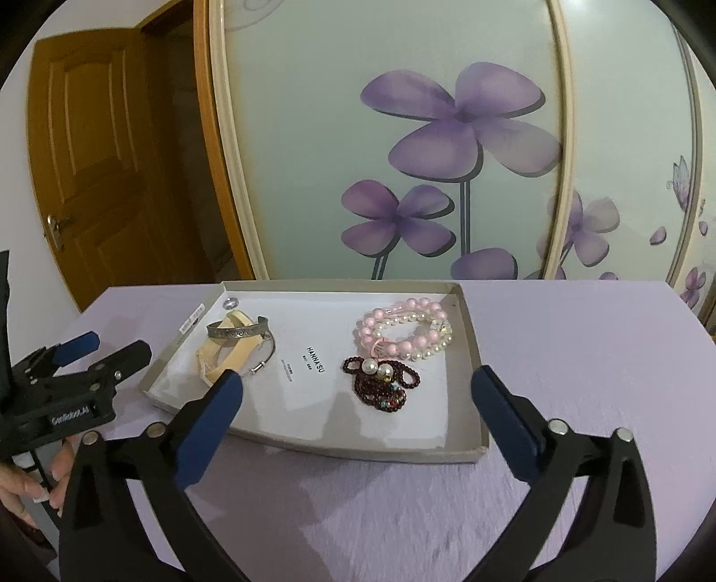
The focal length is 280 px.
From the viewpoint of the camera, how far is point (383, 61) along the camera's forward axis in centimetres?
42.5

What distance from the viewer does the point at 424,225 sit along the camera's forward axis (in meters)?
0.633

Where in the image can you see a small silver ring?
(231, 304)

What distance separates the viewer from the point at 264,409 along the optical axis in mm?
204

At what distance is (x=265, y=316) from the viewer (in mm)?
306

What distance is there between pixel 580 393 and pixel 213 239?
2.297 metres

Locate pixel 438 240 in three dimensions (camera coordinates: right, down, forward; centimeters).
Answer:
(19.9, -12.3, 64.9)

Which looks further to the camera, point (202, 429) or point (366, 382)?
point (366, 382)

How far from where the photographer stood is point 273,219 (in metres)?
0.669

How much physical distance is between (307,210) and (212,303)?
399mm

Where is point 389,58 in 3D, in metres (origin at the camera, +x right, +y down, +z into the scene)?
(0.066, -0.482, 0.420)

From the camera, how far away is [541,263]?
637 millimetres

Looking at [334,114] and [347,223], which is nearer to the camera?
[334,114]

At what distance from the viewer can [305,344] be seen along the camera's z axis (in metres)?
0.265

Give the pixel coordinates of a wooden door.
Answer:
[103,170]

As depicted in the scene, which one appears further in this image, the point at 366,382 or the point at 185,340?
the point at 185,340

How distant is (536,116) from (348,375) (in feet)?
2.144

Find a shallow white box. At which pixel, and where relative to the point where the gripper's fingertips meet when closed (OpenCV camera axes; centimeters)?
[460,373], offset (8.5, 3.3, 8.3)

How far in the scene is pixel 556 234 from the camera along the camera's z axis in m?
0.568

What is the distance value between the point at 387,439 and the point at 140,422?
0.771 ft

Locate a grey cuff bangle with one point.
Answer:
[237,331]

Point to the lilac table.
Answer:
[582, 358]

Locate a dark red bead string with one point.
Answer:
(378,384)
